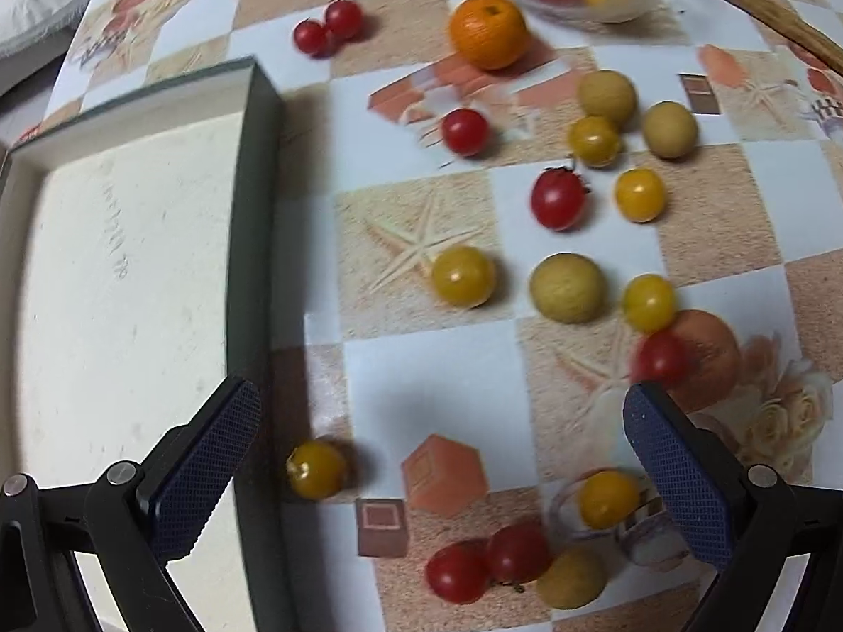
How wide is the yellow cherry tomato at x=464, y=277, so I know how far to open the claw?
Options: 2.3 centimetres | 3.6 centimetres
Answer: 2.3 centimetres
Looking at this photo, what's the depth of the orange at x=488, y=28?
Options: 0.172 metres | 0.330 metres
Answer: 0.172 metres
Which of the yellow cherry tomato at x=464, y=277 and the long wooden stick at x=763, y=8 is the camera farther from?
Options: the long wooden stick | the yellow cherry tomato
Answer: the long wooden stick
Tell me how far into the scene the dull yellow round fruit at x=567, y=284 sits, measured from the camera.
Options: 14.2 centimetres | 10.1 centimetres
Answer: 14.2 centimetres
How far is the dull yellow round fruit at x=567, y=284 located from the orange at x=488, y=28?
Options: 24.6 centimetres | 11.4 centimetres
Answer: 11.4 centimetres
